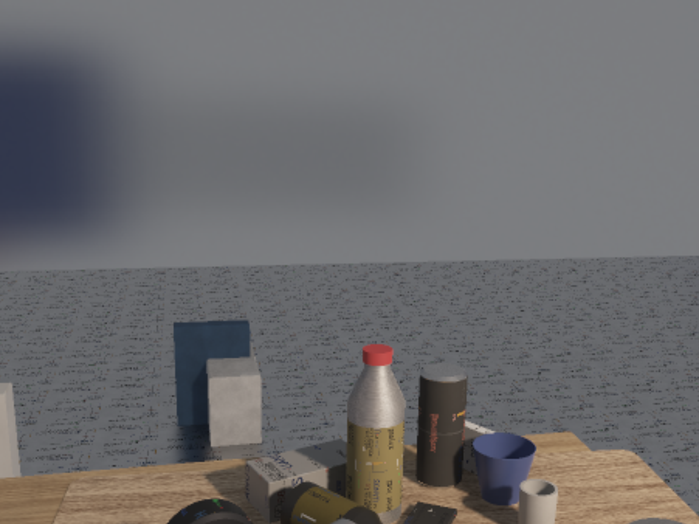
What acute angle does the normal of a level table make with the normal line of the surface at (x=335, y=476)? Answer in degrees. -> Approx. 90 deg.
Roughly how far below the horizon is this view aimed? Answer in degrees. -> Approx. 12 deg.
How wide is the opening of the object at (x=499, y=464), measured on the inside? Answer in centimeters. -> Approx. 6.7 cm.
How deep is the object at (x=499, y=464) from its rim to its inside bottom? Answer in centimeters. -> Approx. 5.2 cm.
